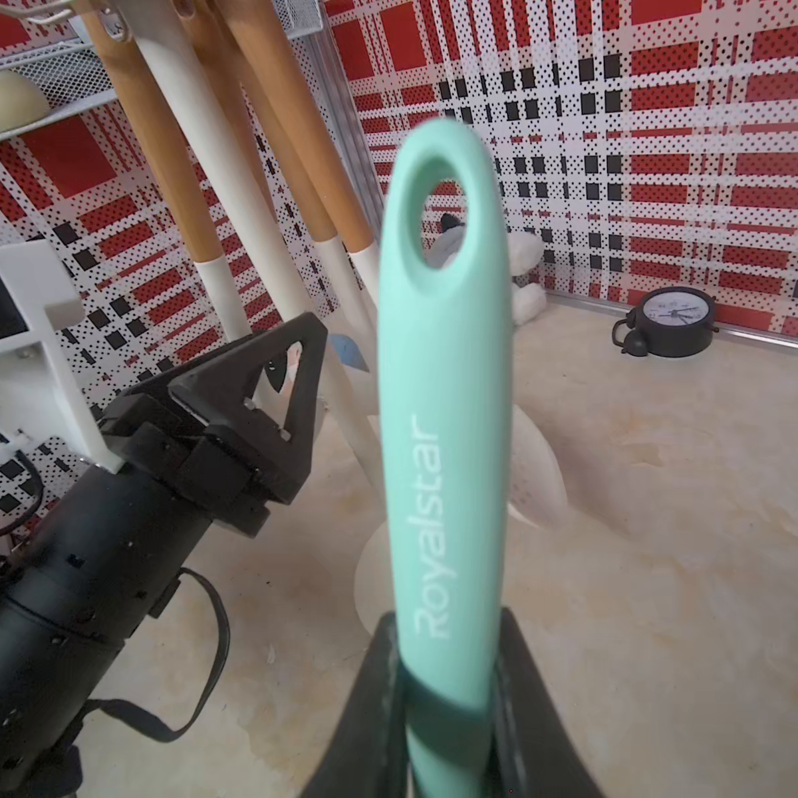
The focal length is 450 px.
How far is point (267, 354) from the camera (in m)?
0.212
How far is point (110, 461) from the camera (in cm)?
18.7
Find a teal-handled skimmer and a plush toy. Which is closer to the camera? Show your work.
Teal-handled skimmer: at (453, 666), depth ≈ 8.3 cm
Plush toy: at (525, 245), depth ≈ 58.9 cm
Comparison: 8.3 < 58.9
Answer: teal-handled skimmer
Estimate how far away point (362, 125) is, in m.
0.800
